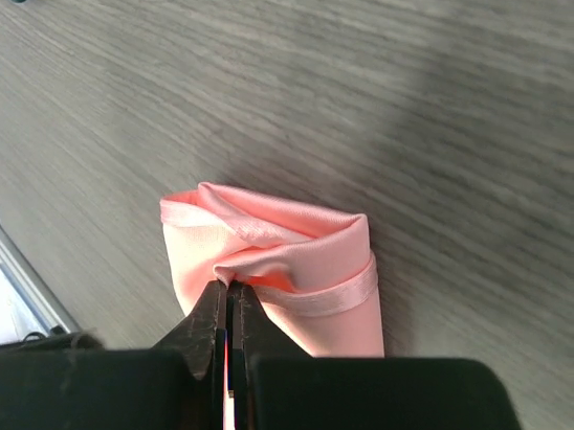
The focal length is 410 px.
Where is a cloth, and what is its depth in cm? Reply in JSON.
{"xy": [305, 256], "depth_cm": 12.0}
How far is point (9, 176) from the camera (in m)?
0.381
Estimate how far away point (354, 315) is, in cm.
12.5
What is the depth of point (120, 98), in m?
0.194
